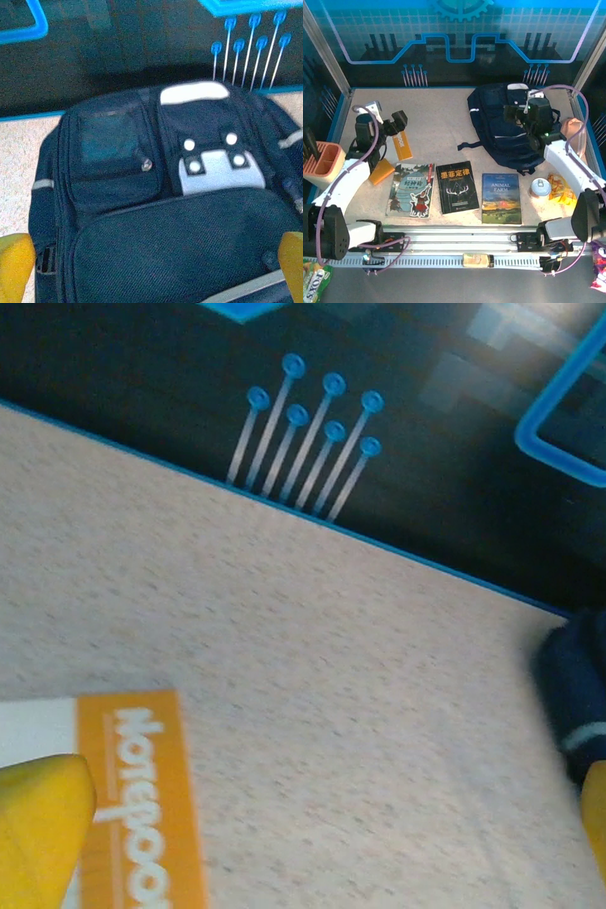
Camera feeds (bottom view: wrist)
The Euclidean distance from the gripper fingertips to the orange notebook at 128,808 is 222 millimeters.
